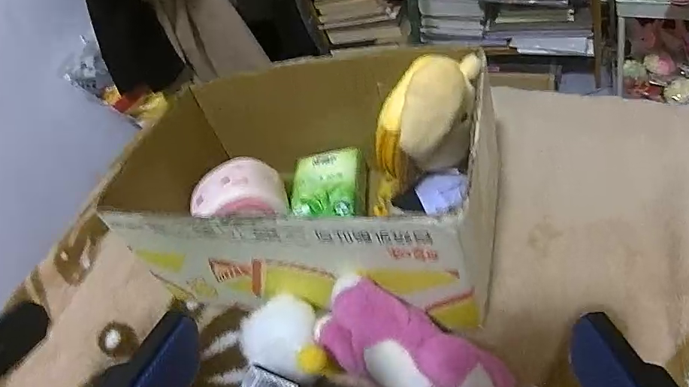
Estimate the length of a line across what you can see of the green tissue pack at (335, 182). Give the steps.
Actual size ≈ 6.0 cm
Edges: (290, 183), (365, 182)
Size in the image = √((365 − 290)² + (183 − 182)²) = 75 px
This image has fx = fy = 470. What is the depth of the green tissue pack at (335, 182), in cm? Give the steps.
Depth = focal length × actual size ÷ size in the image = 470 × 6.0 ÷ 75 = 37.6 cm
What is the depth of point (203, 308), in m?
0.34
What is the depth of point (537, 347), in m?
0.26
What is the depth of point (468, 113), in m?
0.25
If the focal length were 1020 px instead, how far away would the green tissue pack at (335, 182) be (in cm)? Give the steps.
Depth = focal length × actual size ÷ size in the image = 1020 × 6.0 ÷ 75 = 81.6 cm
